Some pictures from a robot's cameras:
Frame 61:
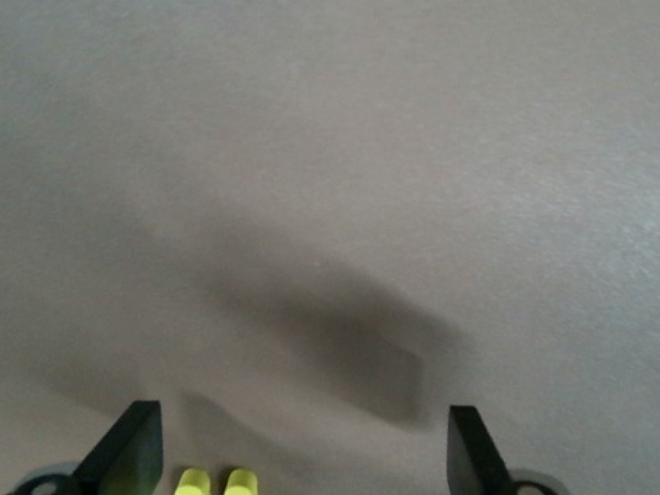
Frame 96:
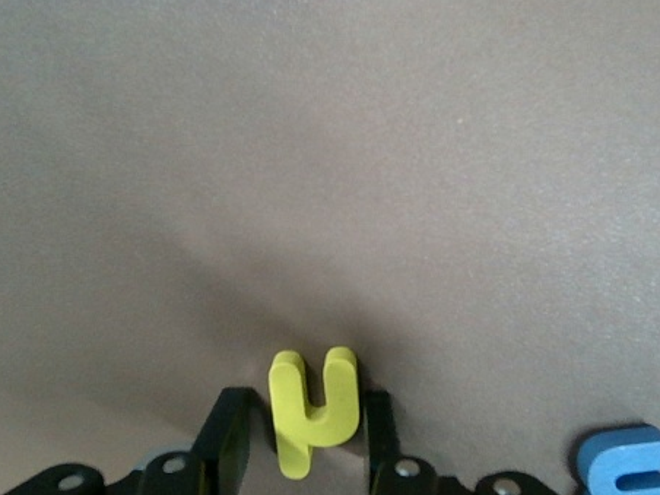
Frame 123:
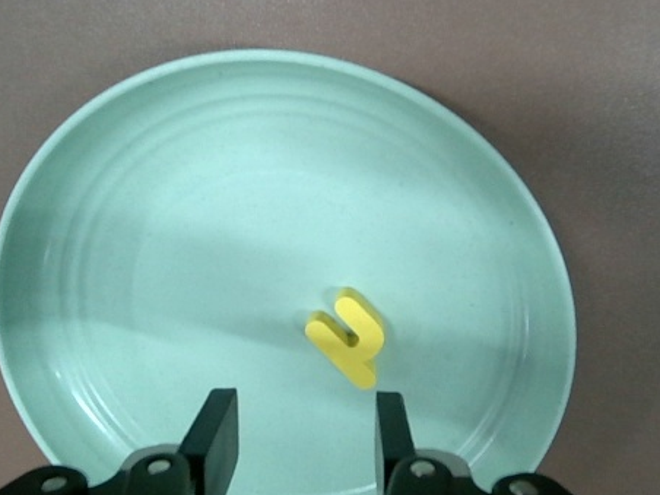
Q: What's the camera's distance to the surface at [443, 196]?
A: 0.19 m
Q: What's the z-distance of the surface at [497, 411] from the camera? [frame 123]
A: 0.21 m
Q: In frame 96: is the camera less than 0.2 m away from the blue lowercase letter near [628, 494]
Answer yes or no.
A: Yes
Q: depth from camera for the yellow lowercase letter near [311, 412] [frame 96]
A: 0.15 m
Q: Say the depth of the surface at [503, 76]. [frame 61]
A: 0.14 m
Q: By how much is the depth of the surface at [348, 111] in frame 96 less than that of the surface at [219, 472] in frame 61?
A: 0.03 m
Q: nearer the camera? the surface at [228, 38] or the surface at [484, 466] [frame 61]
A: The surface at [484, 466]
